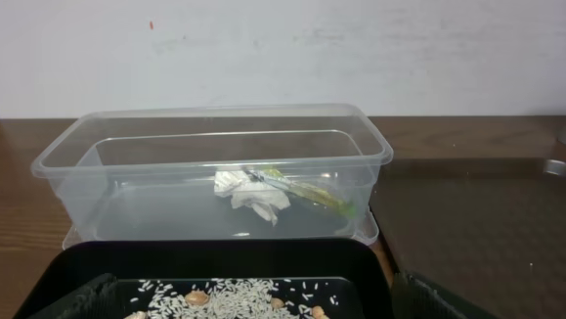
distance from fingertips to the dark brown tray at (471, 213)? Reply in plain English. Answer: Measured at the fingertips, my distance to the dark brown tray at (471, 213) is 14.1in.
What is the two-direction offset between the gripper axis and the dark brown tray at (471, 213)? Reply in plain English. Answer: In gripper coordinates, pointing the fingers straight at the dark brown tray at (471, 213) calls for a shift of 9.6in to the right and 4.8in down.
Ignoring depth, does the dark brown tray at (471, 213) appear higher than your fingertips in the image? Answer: Yes.
